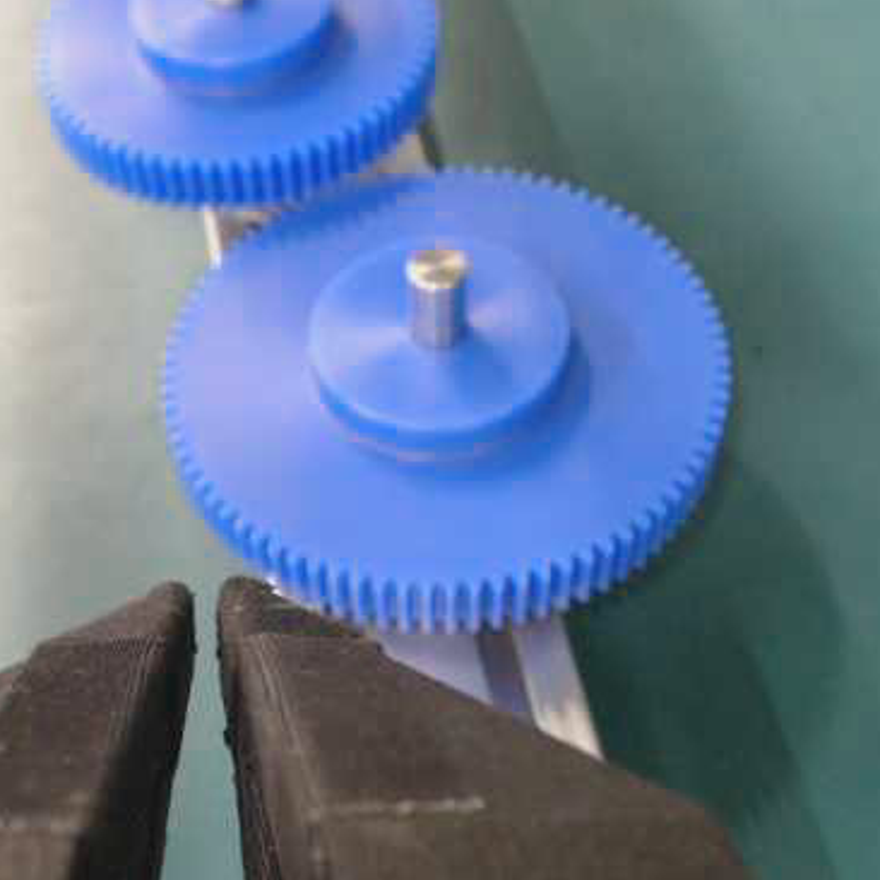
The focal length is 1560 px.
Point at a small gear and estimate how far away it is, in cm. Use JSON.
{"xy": [191, 90], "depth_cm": 36.1}
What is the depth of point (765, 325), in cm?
39.3
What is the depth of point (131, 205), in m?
0.44
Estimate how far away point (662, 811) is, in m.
0.09
